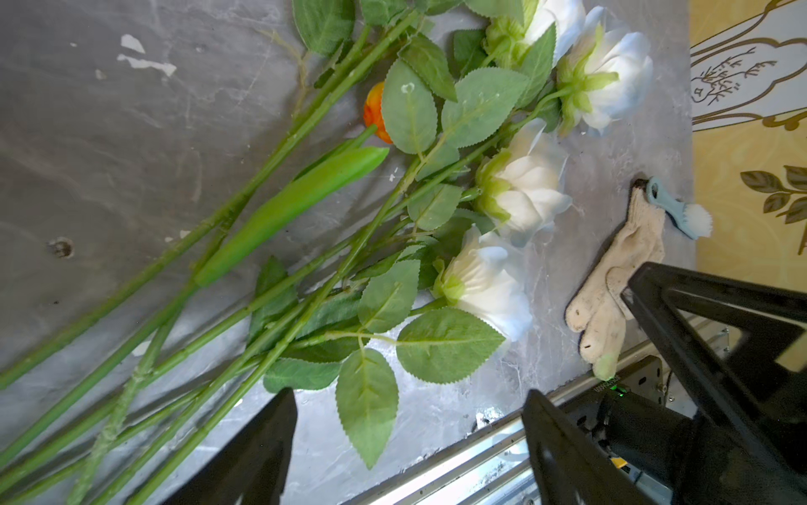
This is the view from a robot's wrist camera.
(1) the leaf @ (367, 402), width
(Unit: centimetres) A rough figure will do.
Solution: My estimate is 3 cm.
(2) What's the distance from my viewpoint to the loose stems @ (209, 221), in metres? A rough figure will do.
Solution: About 0.15 m from the camera.
